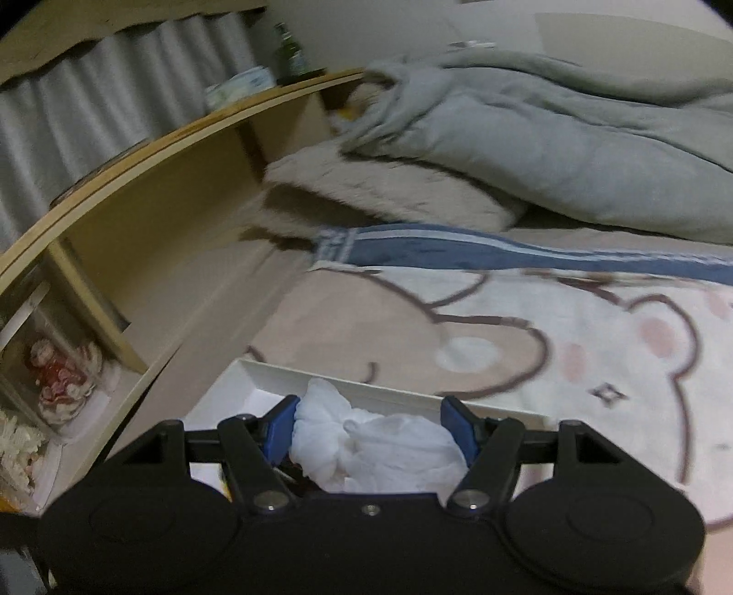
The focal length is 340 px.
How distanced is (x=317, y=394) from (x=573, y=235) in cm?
51.8

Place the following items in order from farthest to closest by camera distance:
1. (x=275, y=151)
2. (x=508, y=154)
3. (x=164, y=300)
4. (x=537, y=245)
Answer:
(x=275, y=151) > (x=164, y=300) > (x=537, y=245) > (x=508, y=154)

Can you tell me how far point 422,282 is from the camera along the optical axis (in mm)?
444

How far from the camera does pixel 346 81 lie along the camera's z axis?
83.4cm

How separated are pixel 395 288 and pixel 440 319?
8.3cm

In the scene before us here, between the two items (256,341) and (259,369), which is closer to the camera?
(259,369)

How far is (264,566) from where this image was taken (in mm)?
39

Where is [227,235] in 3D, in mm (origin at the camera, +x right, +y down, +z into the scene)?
(-369, -210, 792)

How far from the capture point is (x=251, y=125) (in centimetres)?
85.2

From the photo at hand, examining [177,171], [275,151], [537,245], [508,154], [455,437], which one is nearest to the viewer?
[455,437]

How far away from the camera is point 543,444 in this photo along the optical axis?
80 millimetres

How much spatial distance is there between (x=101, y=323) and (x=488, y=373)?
509mm

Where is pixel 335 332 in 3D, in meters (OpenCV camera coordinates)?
(-0.048, 0.017, 0.421)

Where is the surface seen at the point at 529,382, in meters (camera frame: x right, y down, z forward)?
(0.152, 0.063, 0.307)

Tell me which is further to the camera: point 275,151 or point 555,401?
point 275,151

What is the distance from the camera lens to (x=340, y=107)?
3.233ft

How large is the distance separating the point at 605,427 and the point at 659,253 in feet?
1.028

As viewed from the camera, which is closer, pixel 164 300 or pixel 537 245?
pixel 537 245

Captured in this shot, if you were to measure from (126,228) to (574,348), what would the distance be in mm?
833

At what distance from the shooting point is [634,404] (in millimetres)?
242

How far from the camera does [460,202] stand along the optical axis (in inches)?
19.36

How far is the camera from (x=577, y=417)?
10.34 inches

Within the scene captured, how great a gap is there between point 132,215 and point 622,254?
3.030ft
